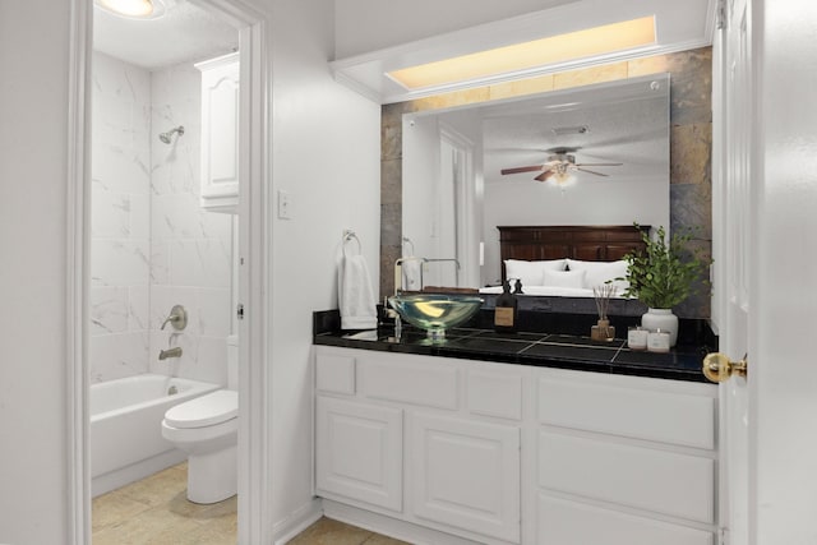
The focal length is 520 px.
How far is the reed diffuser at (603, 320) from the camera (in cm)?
220.3
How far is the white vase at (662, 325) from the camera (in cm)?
195.2
